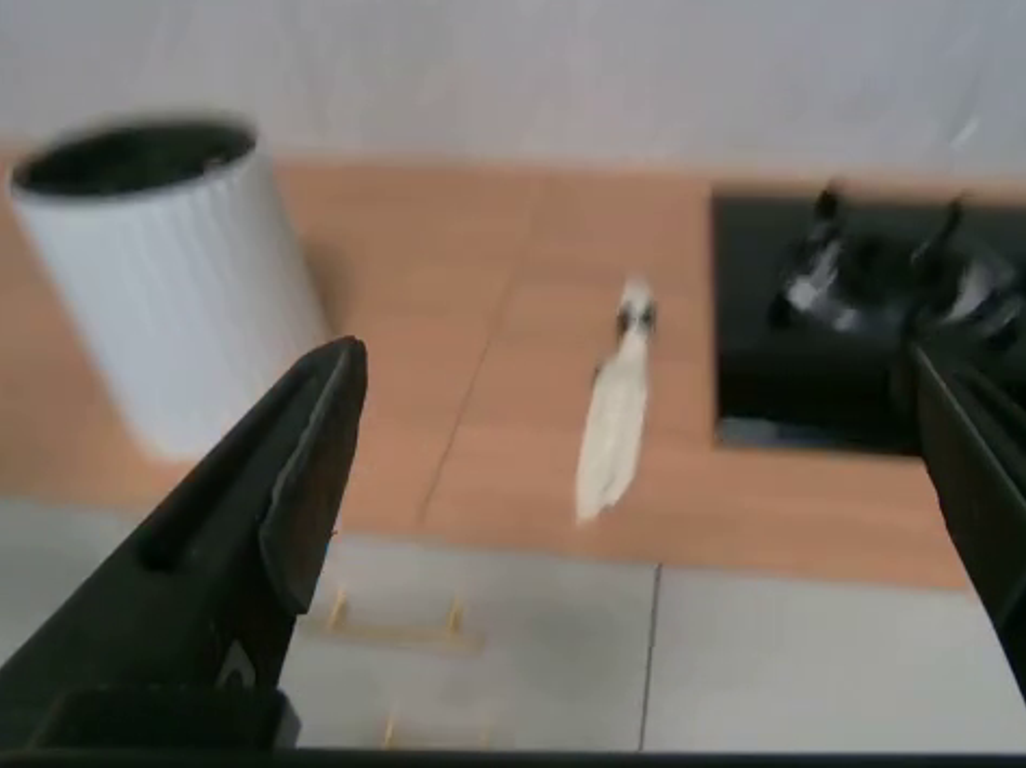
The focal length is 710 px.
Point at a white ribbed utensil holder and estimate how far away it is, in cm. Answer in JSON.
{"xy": [143, 197], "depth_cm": 39.6}
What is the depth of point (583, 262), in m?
0.70
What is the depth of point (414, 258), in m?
0.71
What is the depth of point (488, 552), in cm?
44.8
